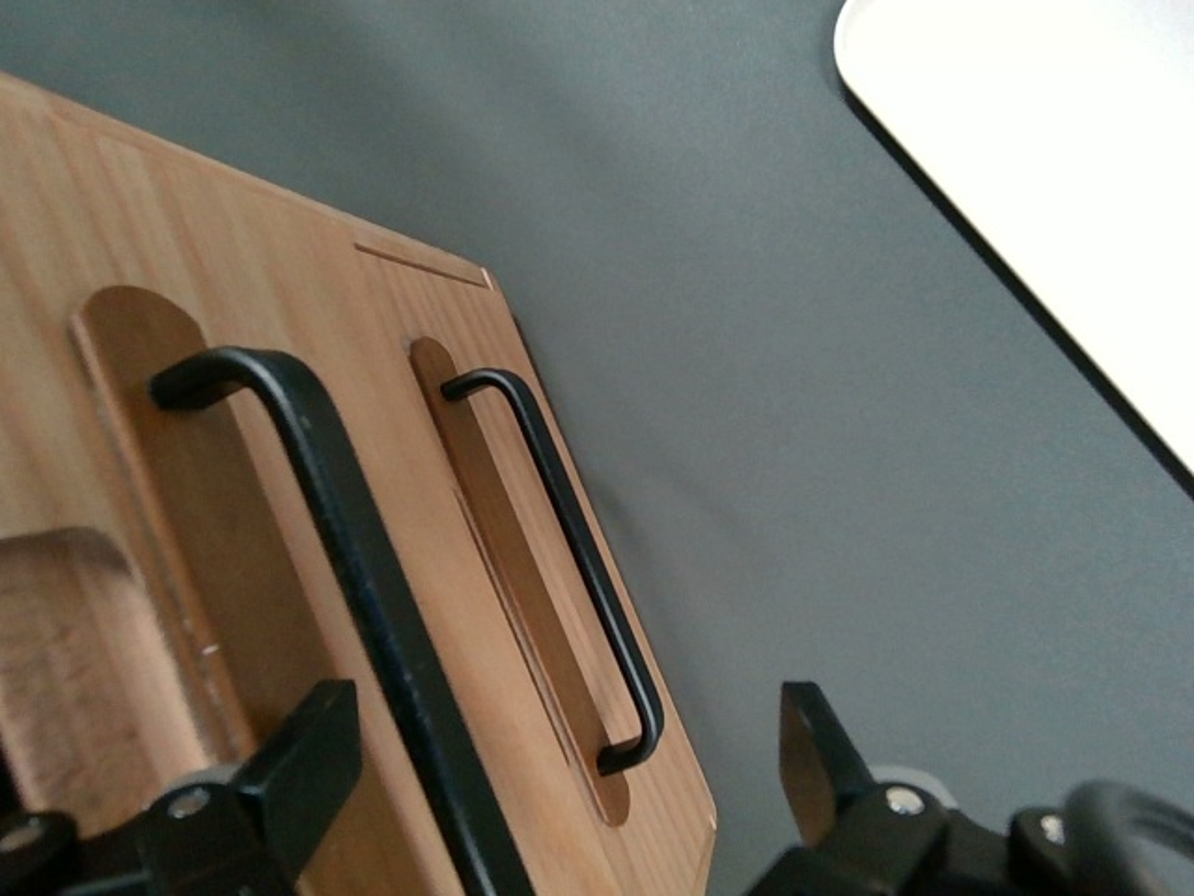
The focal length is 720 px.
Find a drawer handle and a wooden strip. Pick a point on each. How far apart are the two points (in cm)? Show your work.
Drawer handle: pixel (308, 424), depth: about 13.5 cm
Wooden strip: pixel (499, 532), depth: about 27.2 cm
Difference across the image: about 4.0 cm
Depth difference = 27.2 - 13.5 = 13.7 cm
Distance = sqrt(difference across the image^2 + depth difference^2) = sqrt(4.0^2 + 13.7^2) = 14.3 cm
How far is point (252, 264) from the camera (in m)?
0.19
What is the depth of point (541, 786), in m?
0.23
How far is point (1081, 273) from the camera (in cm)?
33.5
